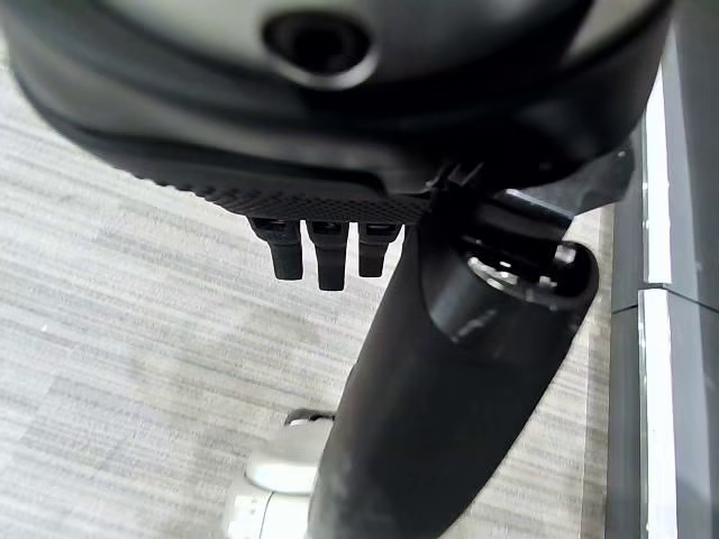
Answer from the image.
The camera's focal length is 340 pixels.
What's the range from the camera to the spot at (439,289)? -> 61mm or so.
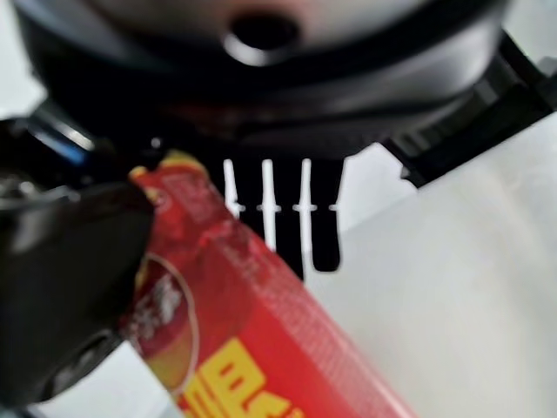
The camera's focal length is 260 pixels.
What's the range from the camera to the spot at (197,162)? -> 95mm or so.
